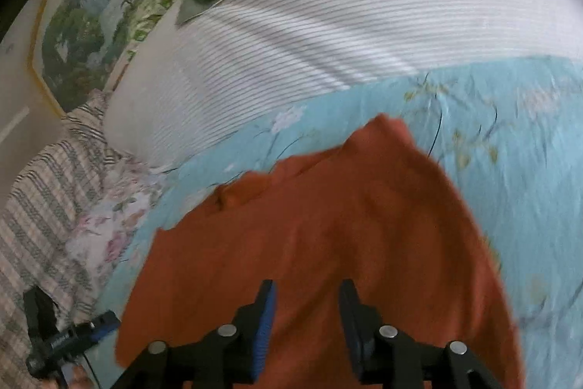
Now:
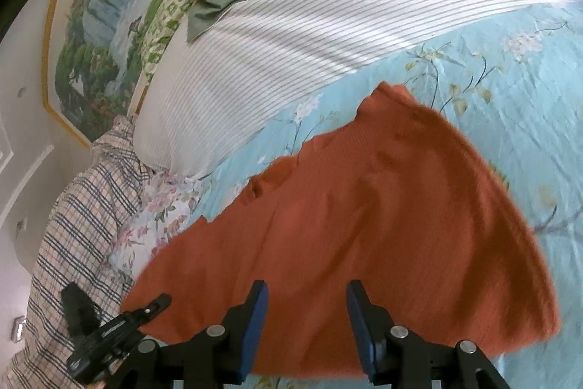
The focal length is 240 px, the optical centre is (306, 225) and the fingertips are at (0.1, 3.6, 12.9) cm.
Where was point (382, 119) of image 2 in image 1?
[373, 157]
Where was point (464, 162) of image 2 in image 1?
[457, 226]
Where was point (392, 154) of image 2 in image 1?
[378, 199]
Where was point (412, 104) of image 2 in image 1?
[410, 147]
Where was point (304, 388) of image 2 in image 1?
out of view
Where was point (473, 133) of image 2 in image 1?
[472, 195]
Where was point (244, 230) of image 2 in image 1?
[204, 247]
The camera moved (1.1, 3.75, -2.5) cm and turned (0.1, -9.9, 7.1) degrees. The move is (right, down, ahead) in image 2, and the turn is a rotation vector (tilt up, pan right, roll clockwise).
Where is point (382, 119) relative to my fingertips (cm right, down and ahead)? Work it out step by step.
Match in image 1: (373, 157)
Lens distortion: too large to triangulate
Depth by eye ≈ 22.4 cm
Right of the camera ≈ 7.9 cm
Down from the camera ≈ -11.1 cm
Offset = (right, down, depth) - fingertips = (7.9, -11.1, 22.4) - (0.1, 3.6, 12.9) = (7.8, -14.7, 9.5) cm
Between the fingers? no
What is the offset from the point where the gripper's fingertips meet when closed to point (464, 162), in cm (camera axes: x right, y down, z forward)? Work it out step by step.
Match in image 1: (457, 226)
Lens distortion: large, but it has little effect on this depth
Corrected for the turn = (457, 226) rotated by (-0.1, 9.9, -7.1) degrees = (521, 202)
Disparity in x = 521 - 464 = 57 px
Pixels from centre = 521 - 306 = 215 px
Depth = (focal length · move right - pixels from centre · move ahead) / disparity = (240 · 1.1 - 215 · (-2.5)) / 57 = (264 - (-537.5)) / 57 = 801.5 / 57 = 14.1 cm
Right of the camera ≈ 11.4 cm
Down from the camera ≈ -4.6 cm
Offset = (right, down, depth) - fingertips = (11.4, -4.6, 14.1) - (0.1, 3.6, 12.9) = (11.3, -8.2, 1.2) cm
Between the fingers? no
